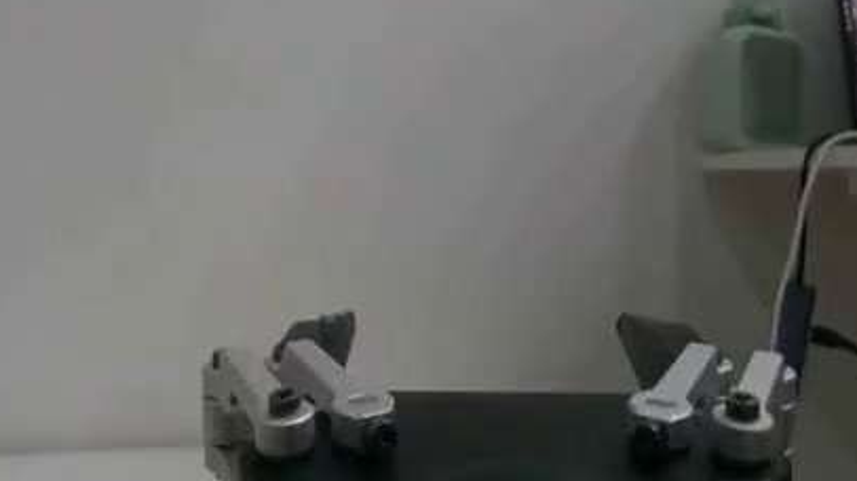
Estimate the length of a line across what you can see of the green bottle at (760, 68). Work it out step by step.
Actual span ≈ 10.1 cm
Endpoints: (699, 68), (803, 68)
Apparent span = 803 − 699 = 104 px
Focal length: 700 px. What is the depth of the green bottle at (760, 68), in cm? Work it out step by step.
Depth = focal length × actual span / apparent span = 700 × 10.1 / 104 = 68.0 cm
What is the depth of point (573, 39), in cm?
71.2
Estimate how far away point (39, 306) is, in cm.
59.2
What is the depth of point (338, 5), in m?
0.657
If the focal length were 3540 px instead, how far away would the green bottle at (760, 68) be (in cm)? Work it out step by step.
Depth = focal length × actual span / apparent span = 3540 × 10.1 / 104 = 343.8 cm
